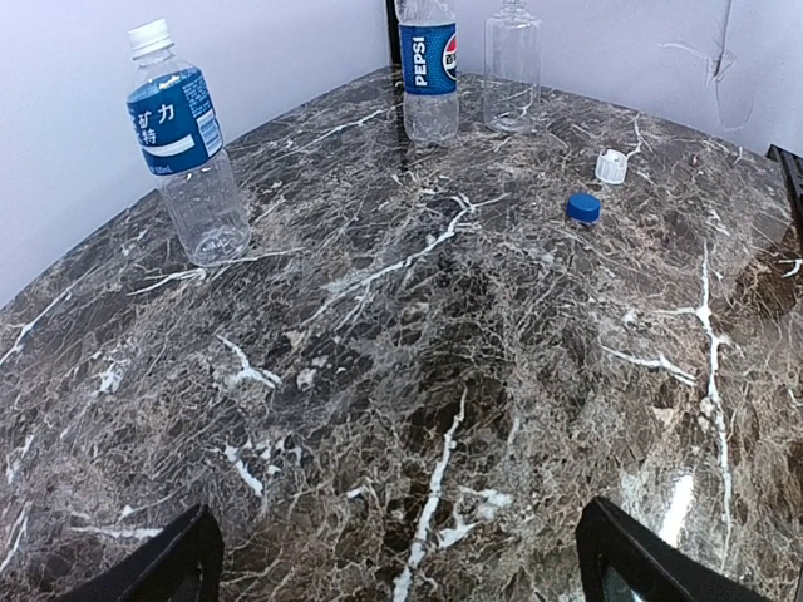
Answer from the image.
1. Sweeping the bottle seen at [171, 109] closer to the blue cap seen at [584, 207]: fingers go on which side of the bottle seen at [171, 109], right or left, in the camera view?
Left
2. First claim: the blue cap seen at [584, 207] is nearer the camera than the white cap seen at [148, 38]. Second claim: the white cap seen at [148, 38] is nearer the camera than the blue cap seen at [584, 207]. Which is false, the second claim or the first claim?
The first claim
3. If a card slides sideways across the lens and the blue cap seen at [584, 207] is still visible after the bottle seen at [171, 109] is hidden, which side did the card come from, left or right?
Left
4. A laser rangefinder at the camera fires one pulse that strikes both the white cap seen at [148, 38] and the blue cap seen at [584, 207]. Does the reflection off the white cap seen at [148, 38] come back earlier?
Yes
